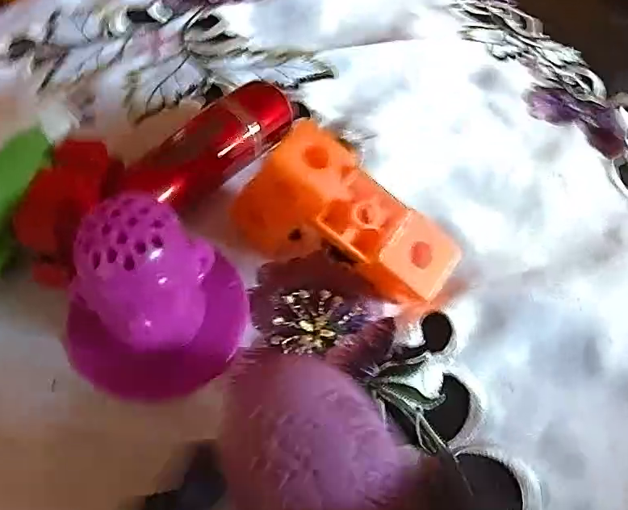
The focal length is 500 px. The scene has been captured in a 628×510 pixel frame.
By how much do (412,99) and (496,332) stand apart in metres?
0.12

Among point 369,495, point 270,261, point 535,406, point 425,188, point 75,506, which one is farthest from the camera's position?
point 425,188

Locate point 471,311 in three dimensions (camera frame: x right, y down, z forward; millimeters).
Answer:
(49, 17, 150)

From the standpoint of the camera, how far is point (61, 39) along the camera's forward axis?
22.9 cm

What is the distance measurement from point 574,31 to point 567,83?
0.302 ft

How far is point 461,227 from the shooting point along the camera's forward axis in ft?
0.56

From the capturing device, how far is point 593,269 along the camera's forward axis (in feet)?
0.54

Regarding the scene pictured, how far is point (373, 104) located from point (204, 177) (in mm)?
90

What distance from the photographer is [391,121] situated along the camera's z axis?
20.3 centimetres

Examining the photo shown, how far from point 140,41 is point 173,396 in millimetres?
188

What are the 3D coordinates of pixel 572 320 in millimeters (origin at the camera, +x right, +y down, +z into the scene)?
(87, 20, 151)

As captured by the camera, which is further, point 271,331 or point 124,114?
point 124,114

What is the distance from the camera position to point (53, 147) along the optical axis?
143mm

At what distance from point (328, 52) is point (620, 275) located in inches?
6.48

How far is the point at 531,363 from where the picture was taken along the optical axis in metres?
0.14

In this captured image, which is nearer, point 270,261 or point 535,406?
point 535,406

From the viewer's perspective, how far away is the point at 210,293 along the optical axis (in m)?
0.15

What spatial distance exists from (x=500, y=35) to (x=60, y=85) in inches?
9.68

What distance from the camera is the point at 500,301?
15.3 cm

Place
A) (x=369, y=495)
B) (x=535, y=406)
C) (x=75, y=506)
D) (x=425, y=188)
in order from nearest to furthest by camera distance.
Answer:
(x=369, y=495)
(x=75, y=506)
(x=535, y=406)
(x=425, y=188)

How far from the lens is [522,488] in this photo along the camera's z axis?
0.383 ft

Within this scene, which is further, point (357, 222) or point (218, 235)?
point (218, 235)

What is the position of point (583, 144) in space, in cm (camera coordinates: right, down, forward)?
(12.9, -5.7, 21.3)
